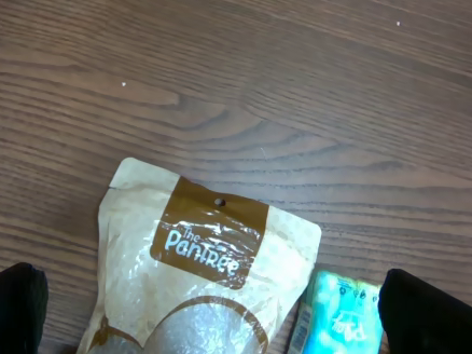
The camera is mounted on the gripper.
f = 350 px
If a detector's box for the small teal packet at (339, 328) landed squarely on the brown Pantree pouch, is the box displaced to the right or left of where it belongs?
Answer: Left.
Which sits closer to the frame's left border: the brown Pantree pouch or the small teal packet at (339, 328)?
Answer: The brown Pantree pouch.
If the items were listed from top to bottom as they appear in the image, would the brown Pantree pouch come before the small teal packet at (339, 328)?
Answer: Yes.
